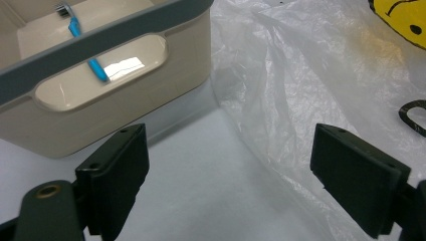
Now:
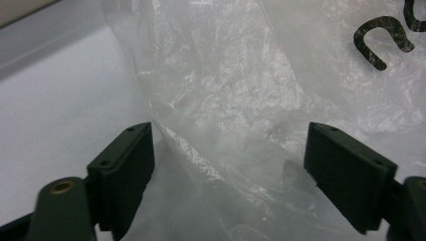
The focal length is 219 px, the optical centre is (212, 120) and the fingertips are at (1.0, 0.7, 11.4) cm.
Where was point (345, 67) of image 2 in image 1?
[397, 135]
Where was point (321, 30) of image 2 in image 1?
[373, 109]
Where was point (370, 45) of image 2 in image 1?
[413, 119]
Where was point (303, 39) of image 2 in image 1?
[361, 115]
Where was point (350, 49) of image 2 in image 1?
[398, 122]
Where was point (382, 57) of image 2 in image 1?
[425, 127]
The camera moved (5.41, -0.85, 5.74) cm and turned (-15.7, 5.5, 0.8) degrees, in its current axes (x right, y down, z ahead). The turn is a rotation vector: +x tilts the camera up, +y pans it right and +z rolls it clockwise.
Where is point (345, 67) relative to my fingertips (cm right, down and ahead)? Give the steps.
Match in image 1: (397, 135)
Lens distortion: small, but the point shifts too little to triangulate reliably
Depth by eye: about 12.4 cm
Right of the camera = (x - centre x) * depth / focal length = (345 - 212) * 12.4 / 219 = 7.5 cm
Down from the camera = (y - centre y) * depth / focal length = (67 - 120) * 12.4 / 219 = -3.0 cm
Offset = (right, down, depth) - fingertips = (7.5, -3.0, 12.4) - (1.0, 0.7, 11.4) = (6.5, -3.7, 1.0) cm
Would closing now pinch that exact spot? no
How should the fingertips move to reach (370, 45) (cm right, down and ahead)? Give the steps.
Match in image 1: (413, 119)
Lens distortion: small
With the camera's turn undone = (413, 119) rotated by (15.7, -5.5, -0.8) degrees = (384, 57)
Shift in x = 384 - 370 = 14 px
Pixels from centre = 384 - 212 = 172 px
Depth = (focal length * move right - pixels from centre * move ahead) / shift = (219 * 5.41 - 172 * 5.74) / 14 = (1184.79 - 987.28) / 14 = 197.51 / 14 = 14.1 cm
Right of the camera = (x - centre x) * depth / focal length = (370 - 212) * 14.1 / 219 = 10.2 cm
Down from the camera = (y - centre y) * depth / focal length = (45 - 120) * 14.1 / 219 = -4.8 cm
Offset = (right, down, depth) - fingertips = (10.2, -4.8, 14.1) - (1.0, 0.7, 11.4) = (9.2, -5.5, 2.7) cm
Would closing now pinch that exact spot? no
